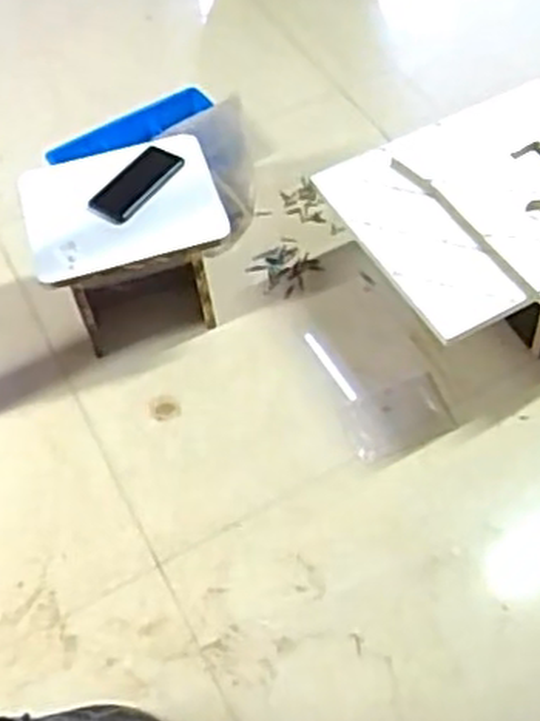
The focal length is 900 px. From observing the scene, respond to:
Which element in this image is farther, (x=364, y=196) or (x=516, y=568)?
(x=364, y=196)

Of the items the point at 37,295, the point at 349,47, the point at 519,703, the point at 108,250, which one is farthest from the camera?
the point at 349,47

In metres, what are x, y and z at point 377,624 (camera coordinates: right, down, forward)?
(0.153, 0.374, 1.305)

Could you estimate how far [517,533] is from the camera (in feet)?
4.46

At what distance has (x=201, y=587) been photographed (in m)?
1.37

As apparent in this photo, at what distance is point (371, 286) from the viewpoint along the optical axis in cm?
164.1

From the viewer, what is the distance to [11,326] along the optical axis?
167.5 centimetres

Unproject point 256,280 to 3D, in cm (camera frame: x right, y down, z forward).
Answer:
(-2.4, -15.0, 168.1)

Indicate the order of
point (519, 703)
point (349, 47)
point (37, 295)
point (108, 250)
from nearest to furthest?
point (519, 703) → point (108, 250) → point (37, 295) → point (349, 47)

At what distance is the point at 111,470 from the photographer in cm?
148.0

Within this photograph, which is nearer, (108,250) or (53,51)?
(108,250)

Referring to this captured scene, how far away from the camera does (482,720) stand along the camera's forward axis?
1.22 m

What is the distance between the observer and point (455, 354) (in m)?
1.56

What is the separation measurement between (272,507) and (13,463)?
16.92 inches

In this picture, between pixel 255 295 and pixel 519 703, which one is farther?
pixel 255 295

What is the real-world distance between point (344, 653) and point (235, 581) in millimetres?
192

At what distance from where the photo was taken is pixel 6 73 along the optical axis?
223.9cm

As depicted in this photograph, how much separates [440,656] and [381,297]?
0.63m

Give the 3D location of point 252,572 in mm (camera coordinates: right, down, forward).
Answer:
(-25, 312, 1367)

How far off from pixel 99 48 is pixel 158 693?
1.54 meters

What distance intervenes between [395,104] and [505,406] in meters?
0.86

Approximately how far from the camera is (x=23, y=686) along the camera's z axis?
1311 mm

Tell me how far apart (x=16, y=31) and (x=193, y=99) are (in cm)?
74.8
